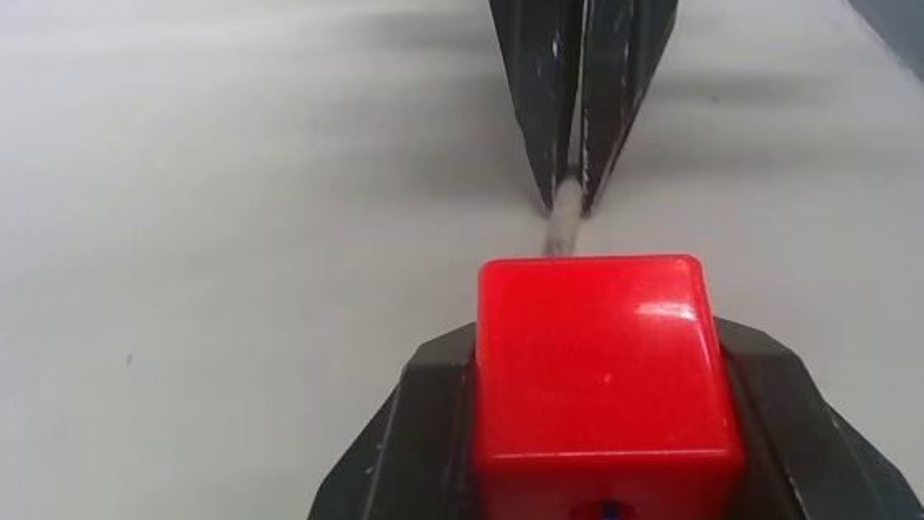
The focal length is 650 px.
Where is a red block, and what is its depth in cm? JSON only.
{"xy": [603, 395], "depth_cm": 7.2}
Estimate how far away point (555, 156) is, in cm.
11.6
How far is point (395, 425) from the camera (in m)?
0.07
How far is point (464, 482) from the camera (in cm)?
6.2
